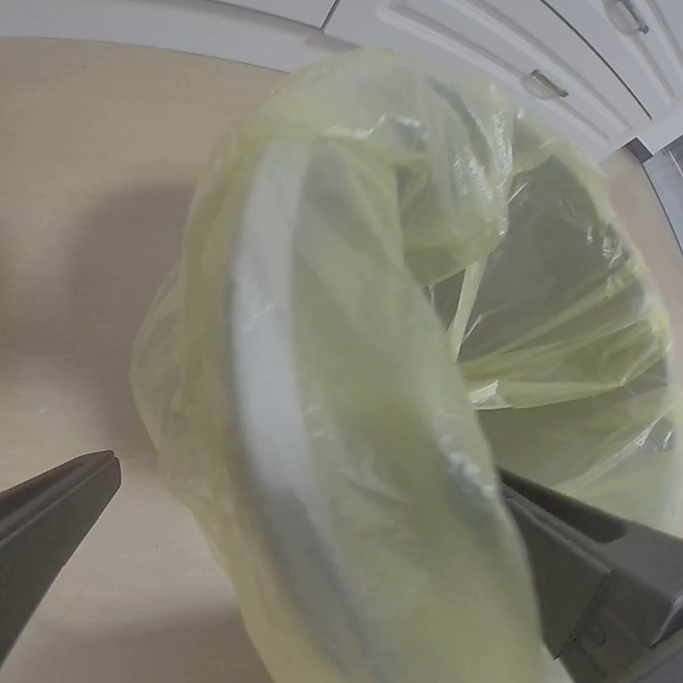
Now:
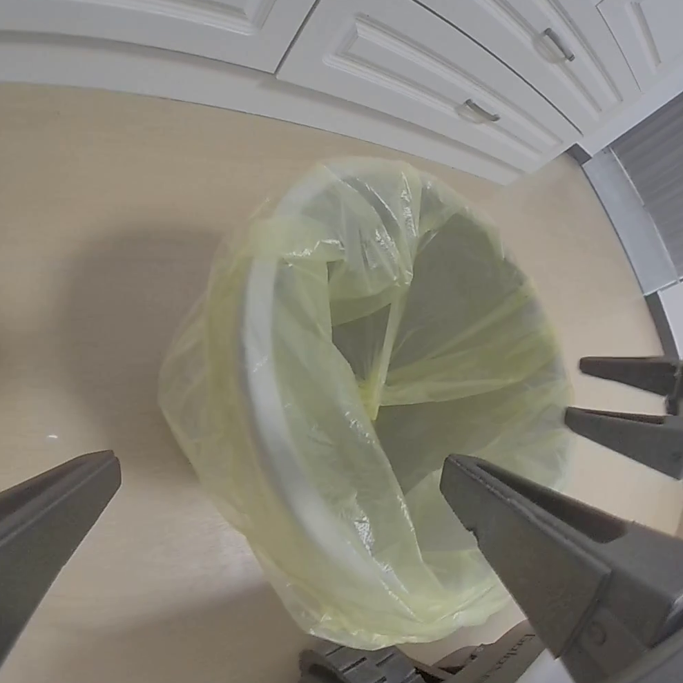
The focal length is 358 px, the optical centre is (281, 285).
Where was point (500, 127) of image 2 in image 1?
[568, 105]
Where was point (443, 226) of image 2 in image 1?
[538, 170]
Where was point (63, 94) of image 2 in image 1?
[93, 49]
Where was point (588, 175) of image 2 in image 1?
[649, 175]
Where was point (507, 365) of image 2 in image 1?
[604, 363]
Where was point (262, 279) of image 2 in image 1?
[280, 171]
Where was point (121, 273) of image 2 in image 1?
[139, 233]
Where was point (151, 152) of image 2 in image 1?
[184, 108]
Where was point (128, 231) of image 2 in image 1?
[151, 189]
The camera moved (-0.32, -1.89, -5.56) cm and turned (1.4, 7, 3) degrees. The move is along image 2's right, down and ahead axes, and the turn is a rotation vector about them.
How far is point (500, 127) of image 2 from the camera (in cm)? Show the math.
Match in image 1: (568, 105)
Lens distortion: too large to triangulate
Depth ≈ 63.5 cm
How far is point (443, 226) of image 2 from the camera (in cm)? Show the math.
Match in image 1: (538, 170)
Lens distortion: too large to triangulate
Depth ≈ 22.1 cm
